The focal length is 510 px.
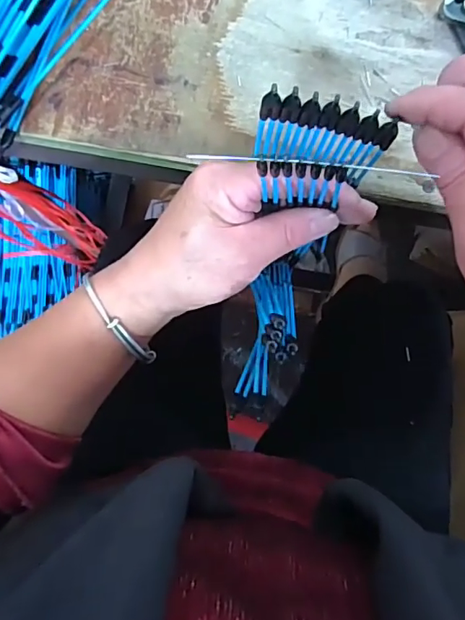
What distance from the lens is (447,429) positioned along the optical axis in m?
0.46

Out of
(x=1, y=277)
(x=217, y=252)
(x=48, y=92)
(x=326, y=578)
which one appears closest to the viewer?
(x=326, y=578)

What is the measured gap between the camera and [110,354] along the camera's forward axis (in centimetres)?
26.9

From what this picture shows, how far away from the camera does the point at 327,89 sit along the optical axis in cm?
32.0

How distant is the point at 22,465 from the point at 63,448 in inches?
0.97

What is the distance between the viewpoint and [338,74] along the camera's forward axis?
32.0cm

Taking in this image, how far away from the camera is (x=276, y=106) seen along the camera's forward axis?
199 mm

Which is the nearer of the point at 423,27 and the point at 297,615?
the point at 297,615

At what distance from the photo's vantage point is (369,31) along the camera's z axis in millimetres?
325

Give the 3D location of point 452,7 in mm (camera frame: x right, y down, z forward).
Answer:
(146, -202, 315)

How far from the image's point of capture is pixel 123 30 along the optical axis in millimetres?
318

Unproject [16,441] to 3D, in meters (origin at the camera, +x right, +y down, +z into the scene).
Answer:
(-0.105, 0.063, 0.259)

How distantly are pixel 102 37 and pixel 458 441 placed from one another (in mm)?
542

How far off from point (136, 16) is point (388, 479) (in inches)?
15.87

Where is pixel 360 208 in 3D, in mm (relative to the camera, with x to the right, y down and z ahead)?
(69, -54, 263)

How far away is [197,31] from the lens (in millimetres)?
320

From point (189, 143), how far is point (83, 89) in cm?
7.6

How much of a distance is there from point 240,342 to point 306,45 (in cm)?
81.8

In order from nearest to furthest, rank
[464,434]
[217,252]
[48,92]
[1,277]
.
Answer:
[217,252], [48,92], [464,434], [1,277]

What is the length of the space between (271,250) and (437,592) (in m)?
0.15

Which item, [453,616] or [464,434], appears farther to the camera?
[464,434]

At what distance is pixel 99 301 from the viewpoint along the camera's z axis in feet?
0.85

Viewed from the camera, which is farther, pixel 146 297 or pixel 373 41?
pixel 373 41
